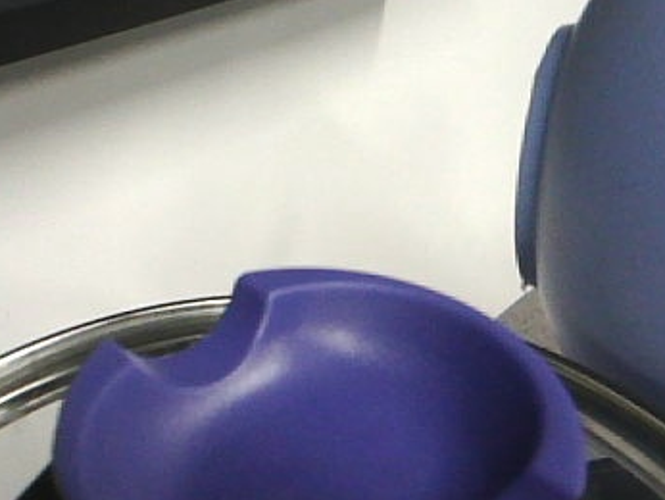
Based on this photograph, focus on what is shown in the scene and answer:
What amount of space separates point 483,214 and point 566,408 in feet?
1.778

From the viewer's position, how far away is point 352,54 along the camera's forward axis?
1.628 feet

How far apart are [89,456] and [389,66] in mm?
437

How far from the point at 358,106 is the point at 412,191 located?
0.084m

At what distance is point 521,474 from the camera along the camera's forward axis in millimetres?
111

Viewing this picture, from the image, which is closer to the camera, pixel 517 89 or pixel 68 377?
pixel 68 377

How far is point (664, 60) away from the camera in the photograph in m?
0.206

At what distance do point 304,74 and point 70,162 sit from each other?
14.1cm

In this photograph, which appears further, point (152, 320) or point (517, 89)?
point (517, 89)

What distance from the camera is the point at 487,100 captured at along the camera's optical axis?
612 mm

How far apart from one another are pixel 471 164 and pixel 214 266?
22.9cm

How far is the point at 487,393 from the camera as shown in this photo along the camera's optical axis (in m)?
0.124

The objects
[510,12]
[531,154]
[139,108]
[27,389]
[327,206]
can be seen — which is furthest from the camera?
[510,12]

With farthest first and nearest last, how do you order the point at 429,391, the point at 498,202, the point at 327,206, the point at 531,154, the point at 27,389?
the point at 498,202
the point at 327,206
the point at 531,154
the point at 27,389
the point at 429,391

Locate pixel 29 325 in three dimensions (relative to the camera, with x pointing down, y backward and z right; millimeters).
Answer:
(31, -382, -122)

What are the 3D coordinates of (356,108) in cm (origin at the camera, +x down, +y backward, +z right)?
(-7.6, -51.2, 1.3)

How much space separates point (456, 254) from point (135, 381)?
530 millimetres

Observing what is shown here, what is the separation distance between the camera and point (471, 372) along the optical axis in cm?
12.7

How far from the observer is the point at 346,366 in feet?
0.425

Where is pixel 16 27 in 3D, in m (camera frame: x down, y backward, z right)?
(-0.065, -0.276, -0.092)

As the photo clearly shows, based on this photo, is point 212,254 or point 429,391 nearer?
point 429,391

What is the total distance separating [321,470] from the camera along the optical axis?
117mm

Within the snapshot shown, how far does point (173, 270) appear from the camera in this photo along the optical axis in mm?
438
